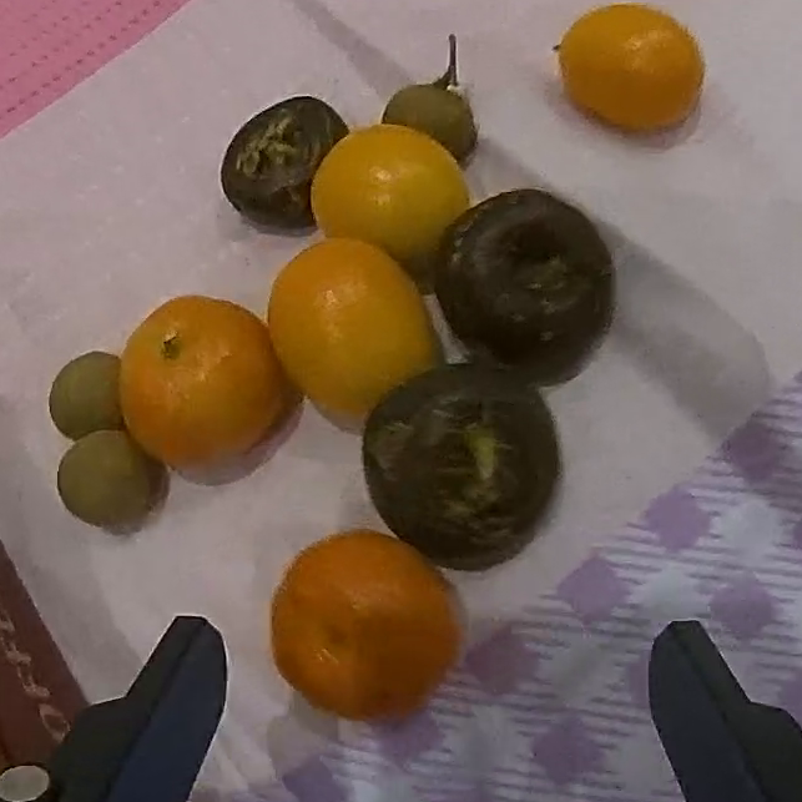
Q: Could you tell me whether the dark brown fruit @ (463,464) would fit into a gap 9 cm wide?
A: Yes
